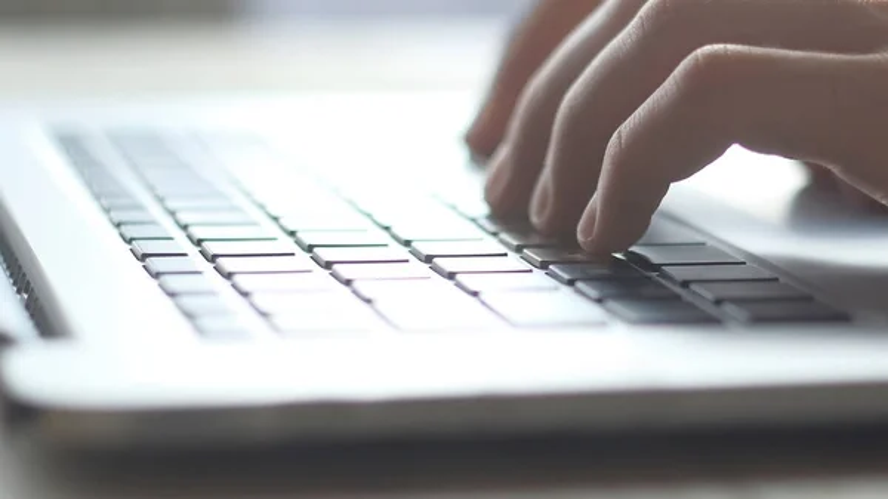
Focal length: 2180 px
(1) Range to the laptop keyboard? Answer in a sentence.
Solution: The distance from the camera to the laptop keyboard is 35.0 centimetres.
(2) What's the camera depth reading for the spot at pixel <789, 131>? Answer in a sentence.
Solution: The distance between the lens and the spot at pixel <789, 131> is 34.5 centimetres.
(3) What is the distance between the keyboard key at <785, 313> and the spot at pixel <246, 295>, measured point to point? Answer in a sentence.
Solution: distance from the keyboard key at <785, 313> to the spot at pixel <246, 295> is roughly 7.9 centimetres
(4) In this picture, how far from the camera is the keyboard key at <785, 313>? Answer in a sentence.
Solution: In this image, the depth of the keyboard key at <785, 313> is roughly 31.7 centimetres.
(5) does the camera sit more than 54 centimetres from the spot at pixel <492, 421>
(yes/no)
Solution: no
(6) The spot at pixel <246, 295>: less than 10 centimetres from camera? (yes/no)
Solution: no
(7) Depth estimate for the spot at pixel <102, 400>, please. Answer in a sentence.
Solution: From the viewpoint of this photo, the spot at pixel <102, 400> is 27.5 centimetres away.
